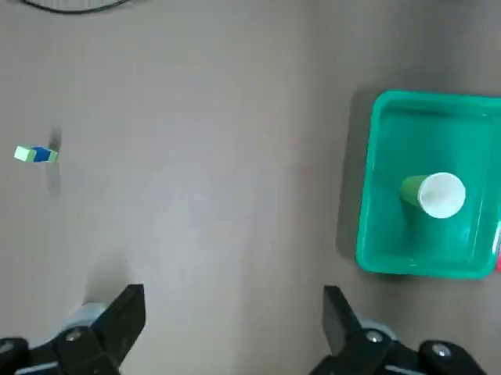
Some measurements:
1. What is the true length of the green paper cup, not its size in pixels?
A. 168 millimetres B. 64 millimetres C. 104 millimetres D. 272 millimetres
C
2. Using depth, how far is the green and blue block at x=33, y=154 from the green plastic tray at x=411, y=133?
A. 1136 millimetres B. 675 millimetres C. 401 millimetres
B
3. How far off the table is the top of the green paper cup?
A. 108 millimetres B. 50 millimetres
A
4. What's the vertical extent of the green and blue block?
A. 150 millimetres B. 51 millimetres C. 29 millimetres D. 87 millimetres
D
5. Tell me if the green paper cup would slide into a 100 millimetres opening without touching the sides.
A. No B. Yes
B
